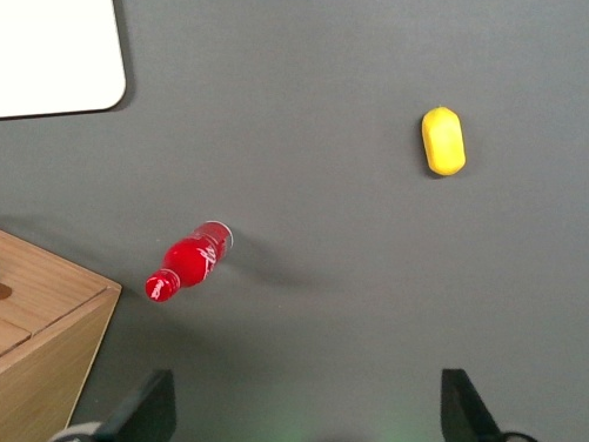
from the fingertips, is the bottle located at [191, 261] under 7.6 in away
no
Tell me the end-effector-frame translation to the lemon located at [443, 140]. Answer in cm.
right: 14.1 cm, up: 10.1 cm, forward: 39.8 cm
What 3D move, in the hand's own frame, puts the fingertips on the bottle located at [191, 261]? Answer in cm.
left: 14.3 cm, down: 3.1 cm, forward: 33.2 cm
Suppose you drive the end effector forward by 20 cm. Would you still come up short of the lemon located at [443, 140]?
yes
